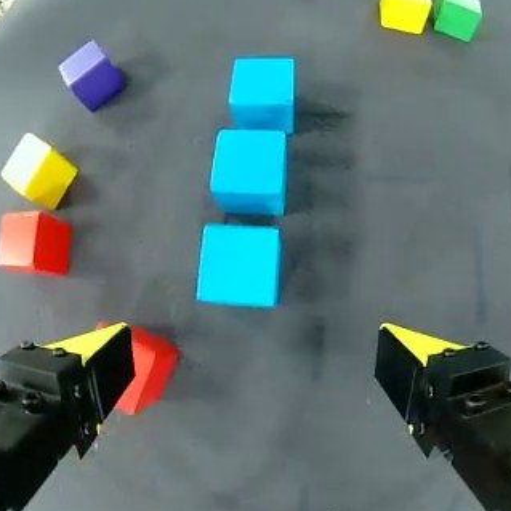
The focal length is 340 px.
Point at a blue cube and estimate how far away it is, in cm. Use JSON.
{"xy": [241, 255], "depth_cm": 12.8}
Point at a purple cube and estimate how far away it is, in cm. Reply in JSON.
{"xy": [90, 74], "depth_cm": 17.3}
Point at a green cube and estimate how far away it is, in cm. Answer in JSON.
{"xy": [457, 5], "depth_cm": 17.0}
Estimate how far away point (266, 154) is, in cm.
14.1
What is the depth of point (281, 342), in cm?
14.5
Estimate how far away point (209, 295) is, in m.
0.126
